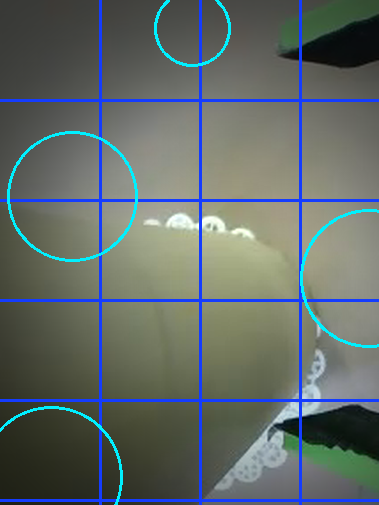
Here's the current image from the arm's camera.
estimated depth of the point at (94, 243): 10.5 centimetres.
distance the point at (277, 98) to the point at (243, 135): 1.7 centimetres.
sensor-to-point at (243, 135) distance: 20.6 centimetres.
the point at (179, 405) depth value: 10.0 centimetres.
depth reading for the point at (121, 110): 22.6 centimetres.
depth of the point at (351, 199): 19.2 centimetres.
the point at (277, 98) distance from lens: 20.1 centimetres.
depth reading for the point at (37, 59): 24.1 centimetres.
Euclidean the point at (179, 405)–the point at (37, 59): 18.3 centimetres.
